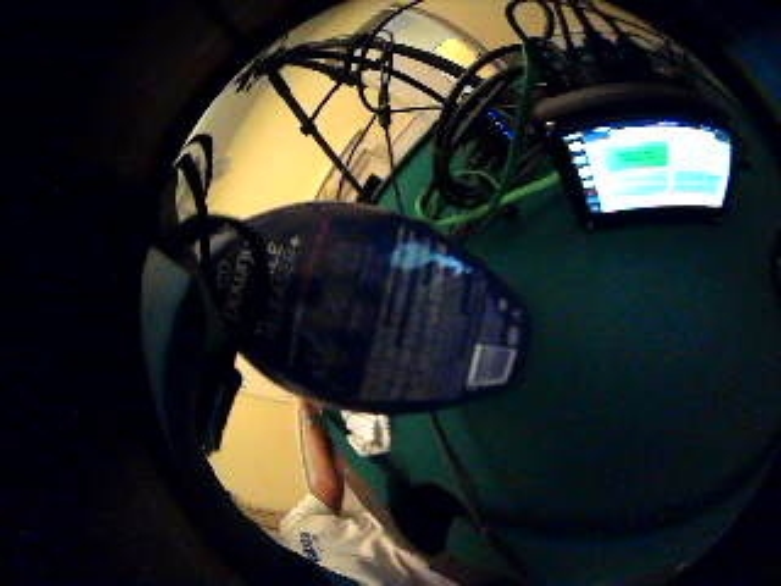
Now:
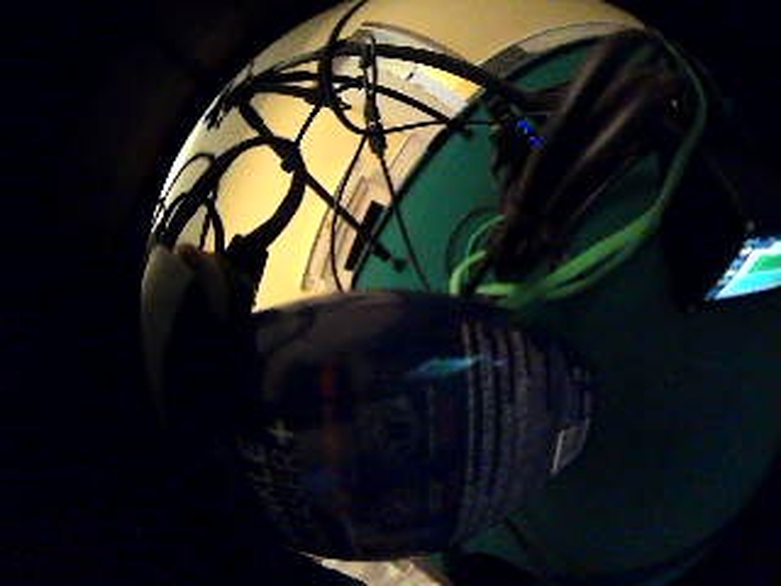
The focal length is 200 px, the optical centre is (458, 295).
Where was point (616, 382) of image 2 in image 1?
[535, 283]
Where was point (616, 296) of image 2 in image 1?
[538, 223]
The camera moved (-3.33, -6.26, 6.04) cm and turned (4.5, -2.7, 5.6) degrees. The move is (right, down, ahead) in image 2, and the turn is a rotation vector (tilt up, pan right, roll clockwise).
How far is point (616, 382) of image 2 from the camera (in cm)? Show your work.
Match in image 1: (535, 283)
Lens distortion: too large to triangulate
Depth ≈ 9.7 cm
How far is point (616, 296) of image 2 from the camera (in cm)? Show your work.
Match in image 1: (538, 223)
Lens distortion: too large to triangulate
Depth ≈ 11.1 cm
